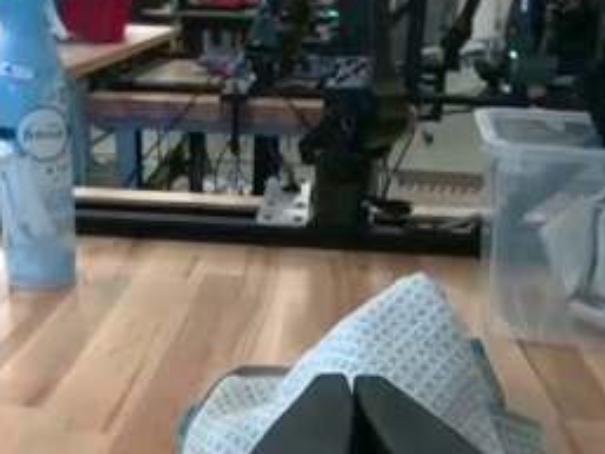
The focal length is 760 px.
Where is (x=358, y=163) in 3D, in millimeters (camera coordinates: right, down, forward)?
(54, -60, 751)

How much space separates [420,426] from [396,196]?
2.568 feet

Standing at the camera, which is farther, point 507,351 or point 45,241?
point 45,241

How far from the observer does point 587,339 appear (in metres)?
0.574

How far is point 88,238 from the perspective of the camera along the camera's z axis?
2.506 ft

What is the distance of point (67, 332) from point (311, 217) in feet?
0.991

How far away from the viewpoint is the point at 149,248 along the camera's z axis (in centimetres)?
74.8

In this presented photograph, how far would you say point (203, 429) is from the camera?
0.377 meters

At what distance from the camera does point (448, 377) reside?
356 mm

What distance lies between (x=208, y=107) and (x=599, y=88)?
130.0 cm

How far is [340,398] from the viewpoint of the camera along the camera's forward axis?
0.093 metres

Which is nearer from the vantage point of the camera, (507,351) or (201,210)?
(507,351)

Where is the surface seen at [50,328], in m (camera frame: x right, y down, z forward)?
(-0.189, 0.076, 0.562)

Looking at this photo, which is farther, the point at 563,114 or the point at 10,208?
the point at 563,114

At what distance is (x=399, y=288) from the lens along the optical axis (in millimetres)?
399

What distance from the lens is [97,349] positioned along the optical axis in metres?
0.531

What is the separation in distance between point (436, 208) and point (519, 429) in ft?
1.583

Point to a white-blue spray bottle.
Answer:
(29,135)
